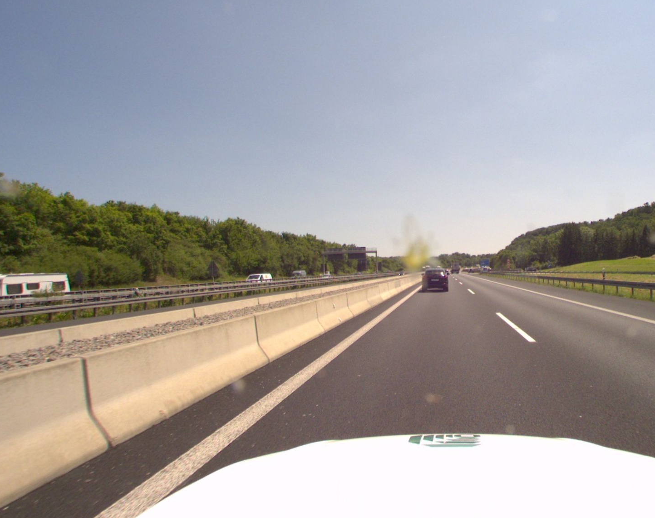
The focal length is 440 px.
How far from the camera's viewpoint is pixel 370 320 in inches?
525

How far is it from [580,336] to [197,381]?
7.44m

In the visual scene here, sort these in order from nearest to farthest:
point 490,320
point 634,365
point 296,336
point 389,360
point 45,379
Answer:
point 45,379
point 634,365
point 389,360
point 296,336
point 490,320

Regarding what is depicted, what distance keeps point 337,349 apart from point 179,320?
11.8ft

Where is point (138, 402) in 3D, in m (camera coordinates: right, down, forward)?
(-1.79, 1.44, 5.04)

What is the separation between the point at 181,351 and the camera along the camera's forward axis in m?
5.84

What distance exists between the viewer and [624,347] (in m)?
7.06

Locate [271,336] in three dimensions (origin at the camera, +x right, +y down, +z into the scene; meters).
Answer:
(-0.88, 1.39, 8.43)

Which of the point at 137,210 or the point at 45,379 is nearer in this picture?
the point at 45,379

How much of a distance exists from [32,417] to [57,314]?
25786 mm

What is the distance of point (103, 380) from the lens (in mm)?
4639

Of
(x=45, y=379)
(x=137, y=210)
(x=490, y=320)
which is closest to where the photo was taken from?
(x=45, y=379)

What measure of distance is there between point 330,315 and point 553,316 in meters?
6.61

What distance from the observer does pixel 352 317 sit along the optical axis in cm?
1422

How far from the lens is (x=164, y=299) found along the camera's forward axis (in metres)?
32.7

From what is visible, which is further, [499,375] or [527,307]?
[527,307]

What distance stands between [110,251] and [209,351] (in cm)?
6042

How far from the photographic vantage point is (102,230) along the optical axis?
63263 millimetres

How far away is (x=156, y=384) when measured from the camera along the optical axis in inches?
209

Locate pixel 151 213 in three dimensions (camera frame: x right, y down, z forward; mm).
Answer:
(-27124, -7356, 82394)

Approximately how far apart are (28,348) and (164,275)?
67942 mm

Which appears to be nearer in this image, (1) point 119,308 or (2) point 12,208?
(1) point 119,308

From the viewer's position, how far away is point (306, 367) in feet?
23.6
